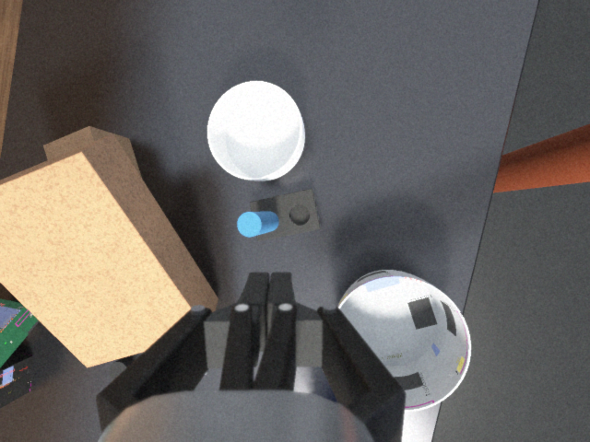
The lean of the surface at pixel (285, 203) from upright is 90 deg.
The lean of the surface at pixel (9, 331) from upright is 0 deg.
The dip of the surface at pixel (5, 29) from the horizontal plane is 90 deg.
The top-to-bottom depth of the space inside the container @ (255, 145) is 3 cm.
